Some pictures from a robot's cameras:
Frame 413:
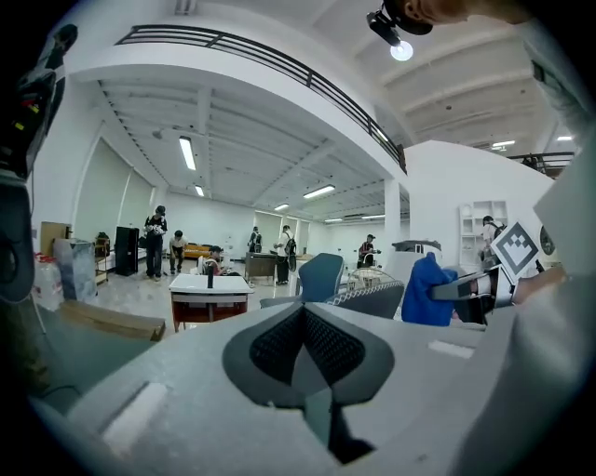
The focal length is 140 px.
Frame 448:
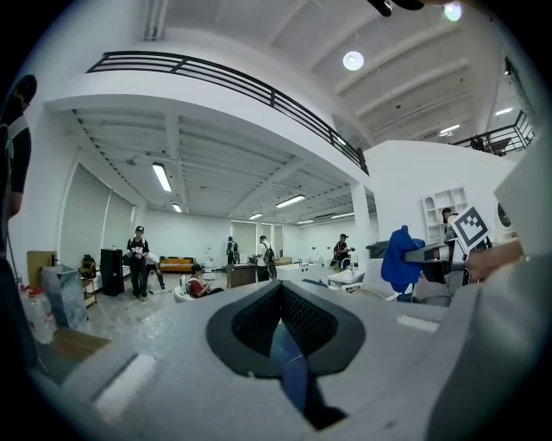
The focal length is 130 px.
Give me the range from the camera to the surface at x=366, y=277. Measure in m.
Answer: It's 1.36 m away.
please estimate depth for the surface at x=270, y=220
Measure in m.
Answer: I'd estimate 5.83 m.
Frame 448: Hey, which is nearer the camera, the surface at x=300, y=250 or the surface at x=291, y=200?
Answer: It's the surface at x=291, y=200.
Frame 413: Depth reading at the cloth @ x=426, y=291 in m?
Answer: Looks like 0.17 m.
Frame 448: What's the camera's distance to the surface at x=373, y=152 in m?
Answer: It's roughly 3.18 m from the lens.
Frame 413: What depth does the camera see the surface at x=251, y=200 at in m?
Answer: 5.57 m or so.
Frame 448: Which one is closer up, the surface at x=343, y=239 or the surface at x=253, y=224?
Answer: The surface at x=343, y=239 is the nearer one.
